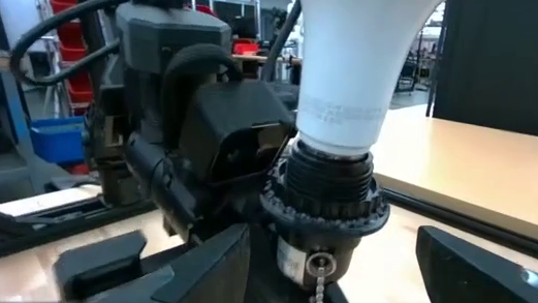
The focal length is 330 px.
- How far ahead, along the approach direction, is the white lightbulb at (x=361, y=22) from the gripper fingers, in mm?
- 22 mm
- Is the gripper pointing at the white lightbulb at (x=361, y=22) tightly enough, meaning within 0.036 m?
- no
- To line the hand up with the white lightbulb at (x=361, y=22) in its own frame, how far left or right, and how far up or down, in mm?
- right 8 mm and up 65 mm
